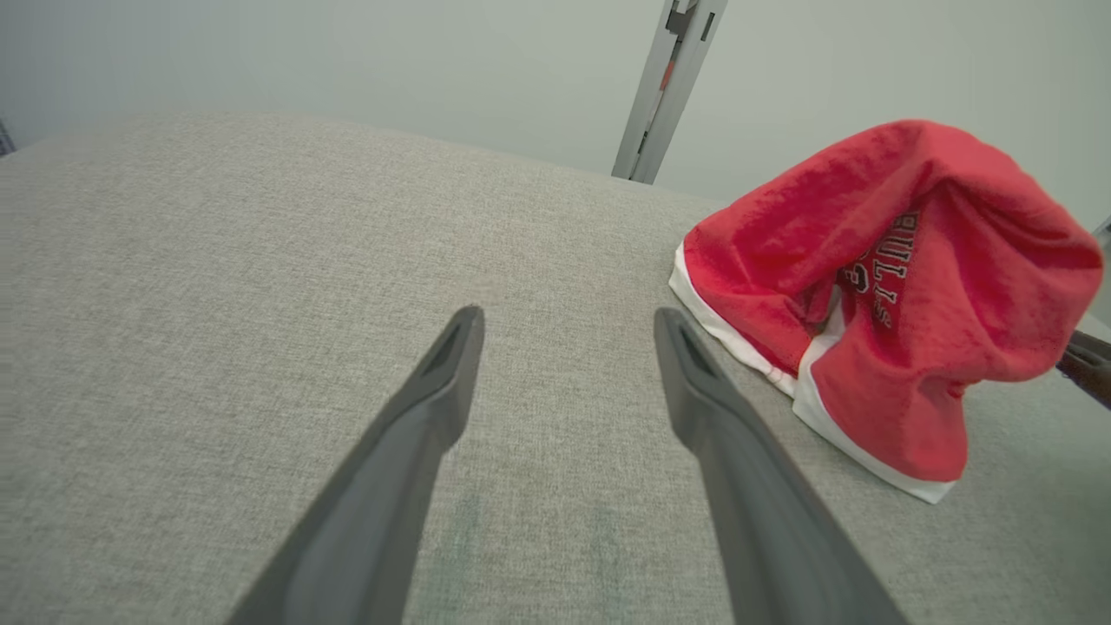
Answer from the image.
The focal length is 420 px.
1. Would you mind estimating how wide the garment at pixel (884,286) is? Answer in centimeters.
~12.7 cm
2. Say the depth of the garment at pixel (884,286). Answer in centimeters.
~18.5 cm
